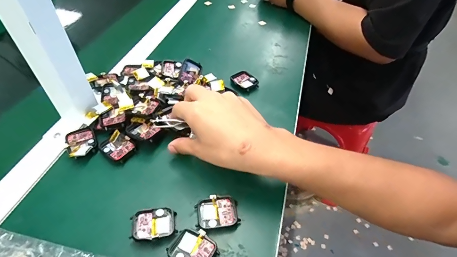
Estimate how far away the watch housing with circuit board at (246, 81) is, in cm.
47.2
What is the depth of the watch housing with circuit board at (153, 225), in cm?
29.5
